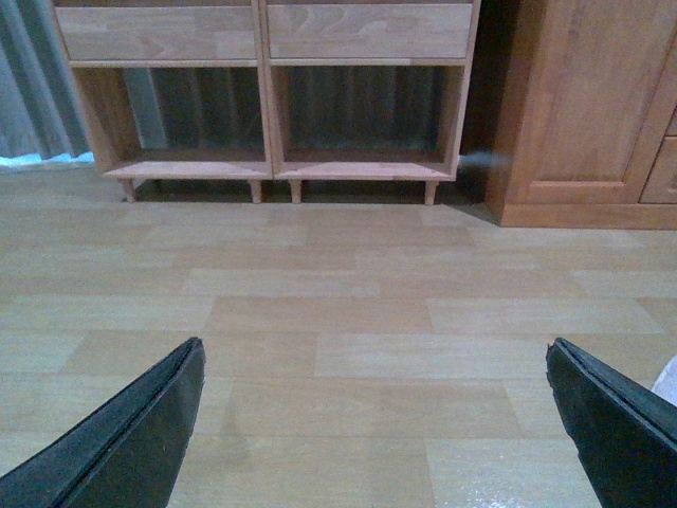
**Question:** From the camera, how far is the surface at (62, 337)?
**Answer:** 863 millimetres

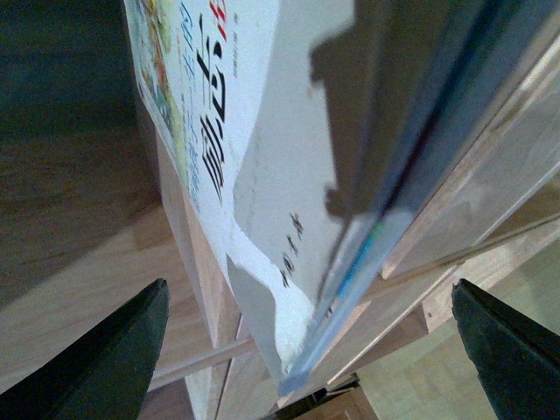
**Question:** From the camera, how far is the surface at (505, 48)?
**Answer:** 51 millimetres

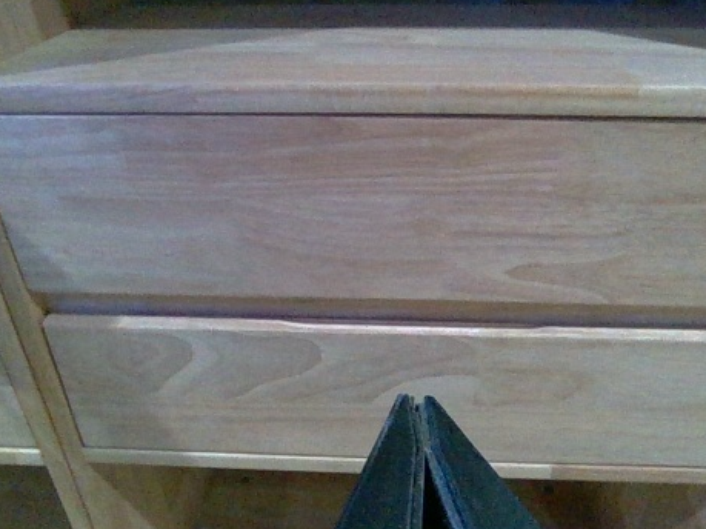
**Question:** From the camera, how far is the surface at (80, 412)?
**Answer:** 509 millimetres

